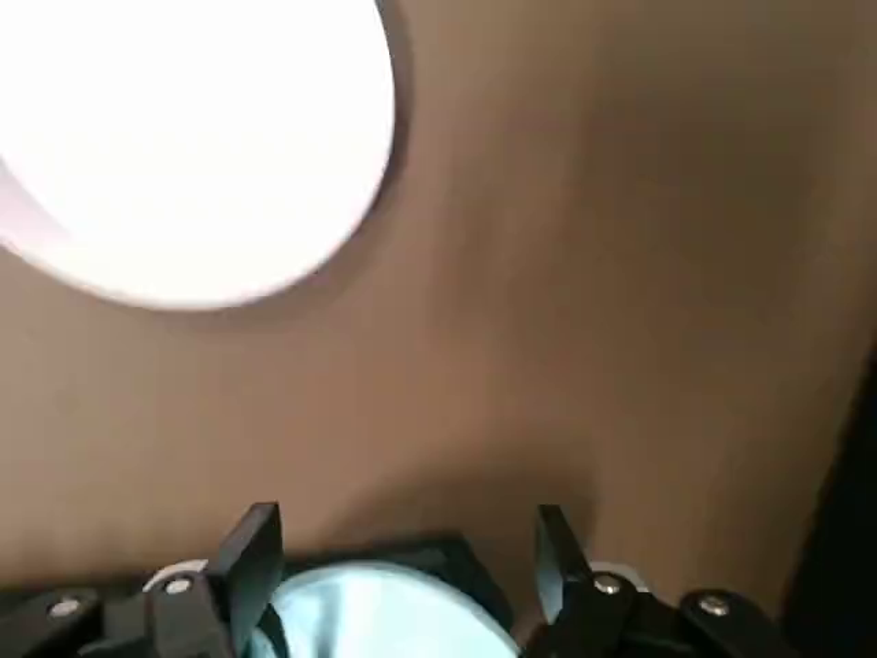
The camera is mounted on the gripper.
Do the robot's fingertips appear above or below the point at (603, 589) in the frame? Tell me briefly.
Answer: The robot's fingertips appear above the point at (603, 589) in the frame.
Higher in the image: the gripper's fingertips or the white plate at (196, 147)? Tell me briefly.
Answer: The white plate at (196, 147) is higher in the image.
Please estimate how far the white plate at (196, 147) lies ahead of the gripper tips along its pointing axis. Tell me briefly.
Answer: Roughly 98 mm.
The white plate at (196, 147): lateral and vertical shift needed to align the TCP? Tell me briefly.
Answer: Roughly 102 mm to the left and 127 mm up.
